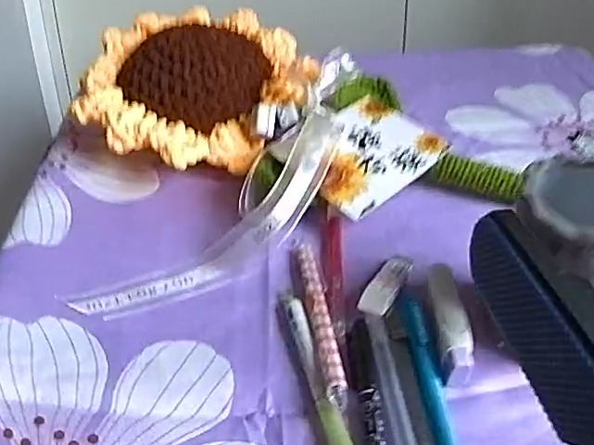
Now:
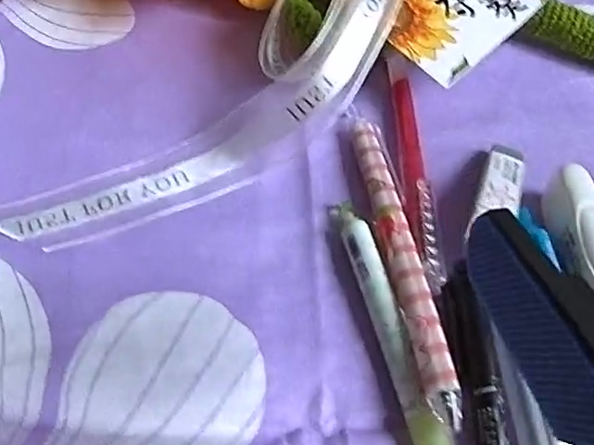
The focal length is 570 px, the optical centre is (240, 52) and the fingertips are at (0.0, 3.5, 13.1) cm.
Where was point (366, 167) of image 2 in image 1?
[303, 270]
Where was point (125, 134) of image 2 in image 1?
[153, 254]
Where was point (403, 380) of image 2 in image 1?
[315, 384]
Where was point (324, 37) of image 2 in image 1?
[275, 190]
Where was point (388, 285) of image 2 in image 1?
[309, 333]
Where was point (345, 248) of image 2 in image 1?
[285, 315]
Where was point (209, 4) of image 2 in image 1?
[208, 172]
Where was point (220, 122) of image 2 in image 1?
[213, 246]
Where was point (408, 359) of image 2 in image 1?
[317, 372]
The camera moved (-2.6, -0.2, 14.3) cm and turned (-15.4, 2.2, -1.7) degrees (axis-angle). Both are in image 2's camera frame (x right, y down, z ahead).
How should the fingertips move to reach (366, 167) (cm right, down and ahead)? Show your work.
Match in image 1: (303, 270)
Lens distortion: large, but it has little effect on this depth
Corrected for the turn = (303, 270) rotated by (15.4, -2.2, 1.7) degrees = (274, 108)
Parallax in x = 274 - 366 = -92 px
Pixels from centre = 274 - 240 = 34 px
Depth = (focal length · move right - pixels from centre · move ahead) / parallax = (570 · (-2.6) - 34 · 14.3) / (-92) = (-1482 - 486.2) / (-92) = -1968.2 / (-92) = 21.4 cm
Right of the camera ≈ 4.9 cm
Down from the camera ≈ 4.5 cm
Offset = (right, down, depth) - fingertips = (4.9, 4.5, 21.4) - (0.0, 3.5, 13.1) = (4.9, 1.0, 8.3) cm
If I closed now, would that point be between the fingertips? no
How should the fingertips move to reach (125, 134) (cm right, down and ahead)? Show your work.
Match in image 1: (153, 254)
Lens distortion: too large to triangulate
Depth by eye ≈ 23.4 cm
Right of the camera ≈ -4.8 cm
Down from the camera ≈ 3.5 cm
Offset = (right, down, depth) - fingertips = (-4.8, 3.5, 23.4) - (0.0, 3.5, 13.1) = (-4.8, 0.0, 10.3) cm
If I closed now, would that point be between the fingertips? no
